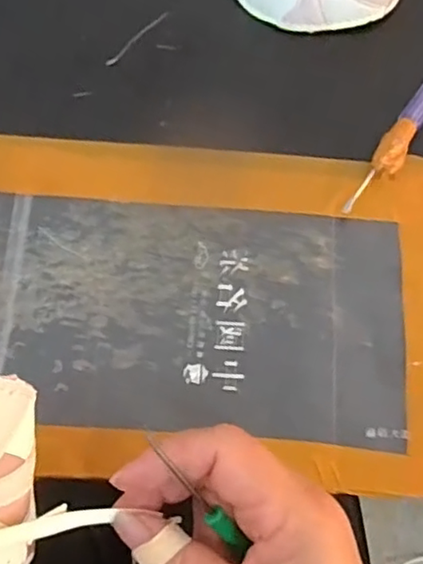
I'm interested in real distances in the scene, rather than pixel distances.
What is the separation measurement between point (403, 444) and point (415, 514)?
2.631ft

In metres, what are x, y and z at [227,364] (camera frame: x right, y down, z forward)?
(0.009, 0.047, 0.354)

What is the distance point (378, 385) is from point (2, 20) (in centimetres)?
35.5

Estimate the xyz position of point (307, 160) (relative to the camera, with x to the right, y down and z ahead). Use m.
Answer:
(0.059, -0.074, 0.400)

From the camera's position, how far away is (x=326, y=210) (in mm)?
394

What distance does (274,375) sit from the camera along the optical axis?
352 mm

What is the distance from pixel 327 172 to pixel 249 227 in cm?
6.1

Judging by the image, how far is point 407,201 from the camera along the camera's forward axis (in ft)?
1.30

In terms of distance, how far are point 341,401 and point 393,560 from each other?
83.1cm

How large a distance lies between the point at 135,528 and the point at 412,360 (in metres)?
0.20

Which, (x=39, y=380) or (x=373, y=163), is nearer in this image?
(x=39, y=380)

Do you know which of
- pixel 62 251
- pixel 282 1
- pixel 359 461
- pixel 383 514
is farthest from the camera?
pixel 383 514

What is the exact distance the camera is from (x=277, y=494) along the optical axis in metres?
0.22

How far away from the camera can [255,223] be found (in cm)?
38.9

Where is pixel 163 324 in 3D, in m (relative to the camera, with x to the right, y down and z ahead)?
(-0.028, 0.025, 0.364)

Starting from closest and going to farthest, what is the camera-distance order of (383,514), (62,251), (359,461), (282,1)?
(359,461), (62,251), (282,1), (383,514)

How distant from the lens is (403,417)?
346 mm

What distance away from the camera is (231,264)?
37.9 centimetres

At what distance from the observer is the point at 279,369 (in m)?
0.35

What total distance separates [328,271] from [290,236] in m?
0.03

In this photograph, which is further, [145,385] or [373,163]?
[373,163]

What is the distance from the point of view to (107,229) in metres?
0.39

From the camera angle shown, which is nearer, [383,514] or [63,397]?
[63,397]
